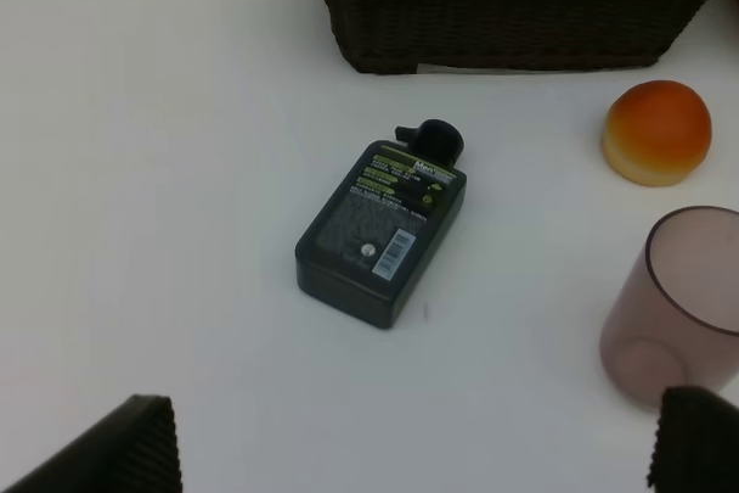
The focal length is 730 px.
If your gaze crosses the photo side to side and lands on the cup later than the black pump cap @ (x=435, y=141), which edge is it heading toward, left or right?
right
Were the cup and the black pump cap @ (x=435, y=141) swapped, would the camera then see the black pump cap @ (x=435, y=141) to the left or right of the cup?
right
